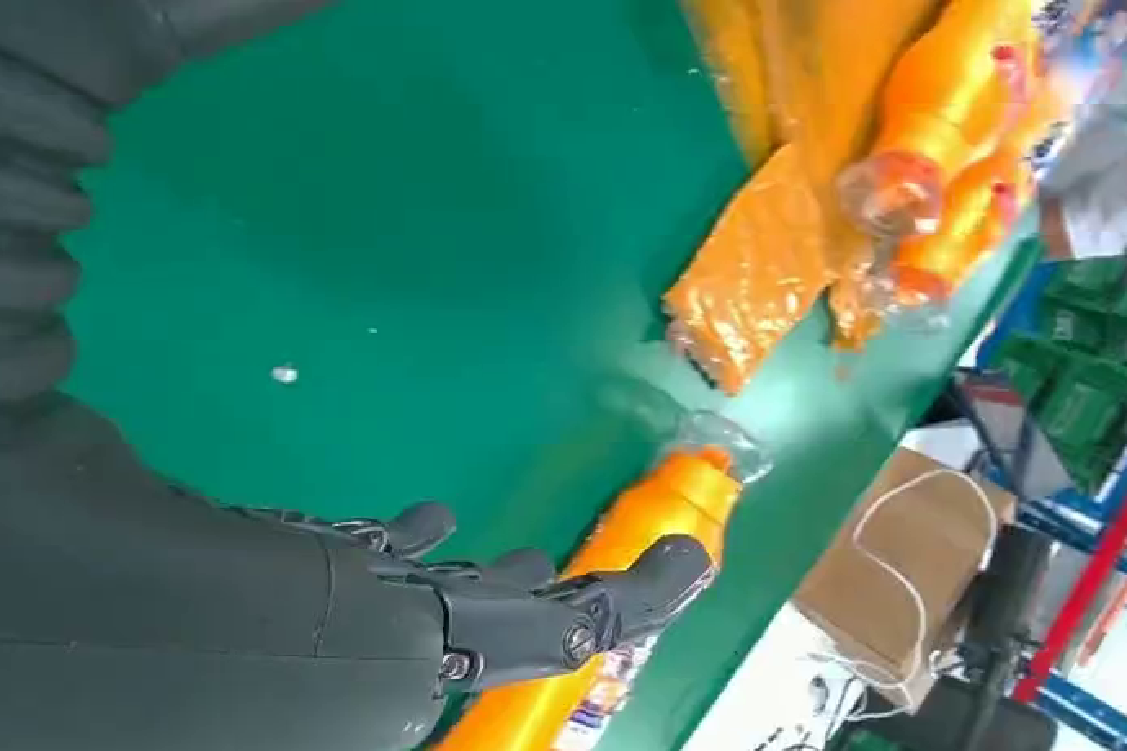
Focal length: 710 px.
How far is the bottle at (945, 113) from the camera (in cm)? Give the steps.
Actual size ≈ 7.6 cm
Opposite edges: (889, 78), (995, 145)
Size in the image = √((995 − 889)² + (145 − 78)²) = 125 px
Depth = focal length × actual size / size in the image = 710 × 7.6 / 125 = 43.2 cm
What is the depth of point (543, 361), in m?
0.37
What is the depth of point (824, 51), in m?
0.40
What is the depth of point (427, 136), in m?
0.28
